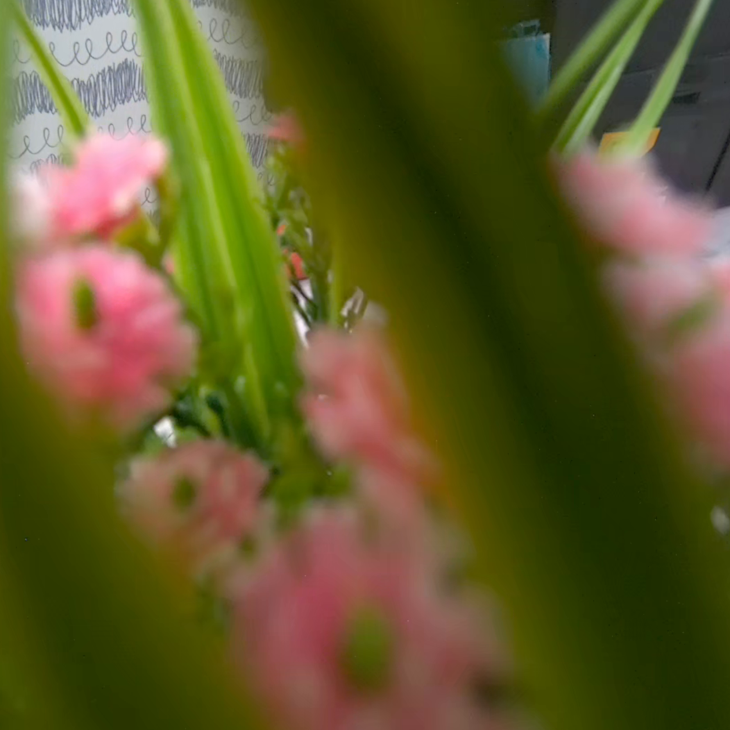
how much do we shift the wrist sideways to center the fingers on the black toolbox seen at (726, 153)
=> Should be 30.1 centimetres to the right.
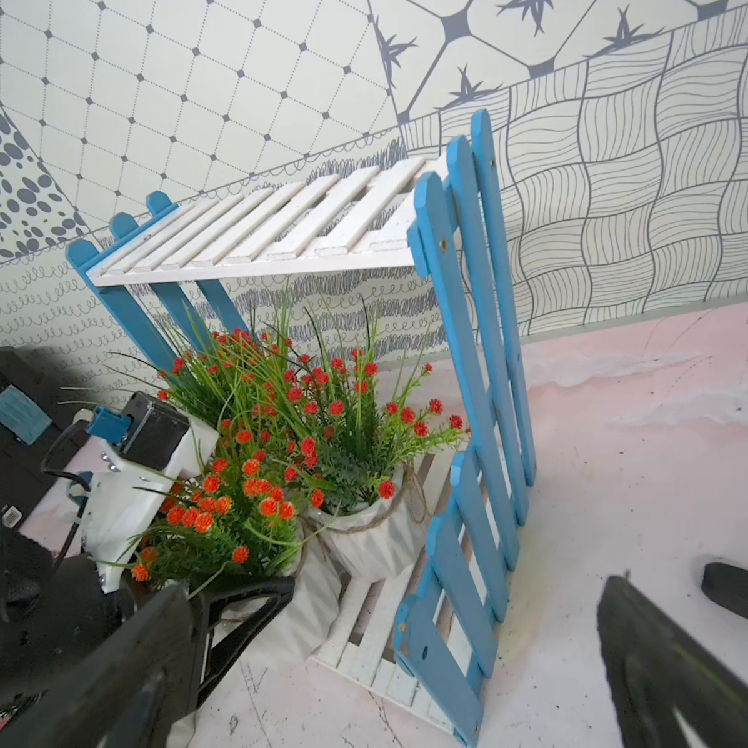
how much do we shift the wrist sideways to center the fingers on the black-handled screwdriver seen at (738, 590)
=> Should be 22.5 centimetres to the right.
